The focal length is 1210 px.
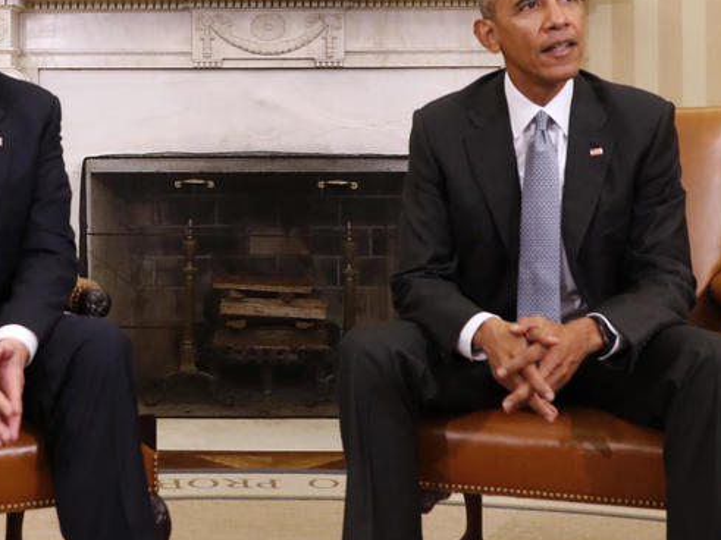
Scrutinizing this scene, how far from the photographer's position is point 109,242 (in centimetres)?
459

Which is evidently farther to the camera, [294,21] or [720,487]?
[294,21]

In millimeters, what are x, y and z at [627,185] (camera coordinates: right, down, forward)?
(552, -177, 2544)

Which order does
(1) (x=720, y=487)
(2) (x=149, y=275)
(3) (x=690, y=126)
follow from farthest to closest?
(2) (x=149, y=275)
(3) (x=690, y=126)
(1) (x=720, y=487)

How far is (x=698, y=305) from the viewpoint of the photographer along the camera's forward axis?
9.10 ft

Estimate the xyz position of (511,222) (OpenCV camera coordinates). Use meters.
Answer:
(0.31, -0.10, 2.54)

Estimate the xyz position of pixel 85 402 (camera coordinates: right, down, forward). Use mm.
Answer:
(-505, 244, 2219)

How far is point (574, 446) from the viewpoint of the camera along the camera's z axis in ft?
7.43

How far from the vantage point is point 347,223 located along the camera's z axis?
183 inches

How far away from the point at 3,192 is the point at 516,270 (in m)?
1.07

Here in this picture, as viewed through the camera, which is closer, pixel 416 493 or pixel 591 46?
pixel 416 493

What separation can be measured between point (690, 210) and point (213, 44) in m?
2.40

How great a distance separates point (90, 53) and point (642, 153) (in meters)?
2.75

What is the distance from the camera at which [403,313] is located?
2521 millimetres

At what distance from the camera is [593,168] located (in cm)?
253

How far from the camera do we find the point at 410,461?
225 cm

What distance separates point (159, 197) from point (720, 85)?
226cm

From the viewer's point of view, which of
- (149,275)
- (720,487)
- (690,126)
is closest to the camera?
(720,487)

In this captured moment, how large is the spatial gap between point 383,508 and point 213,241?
8.33 ft

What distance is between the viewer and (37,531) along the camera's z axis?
129 inches

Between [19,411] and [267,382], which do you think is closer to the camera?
[19,411]

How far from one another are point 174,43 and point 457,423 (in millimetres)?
2801

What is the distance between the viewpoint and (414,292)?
2488 millimetres
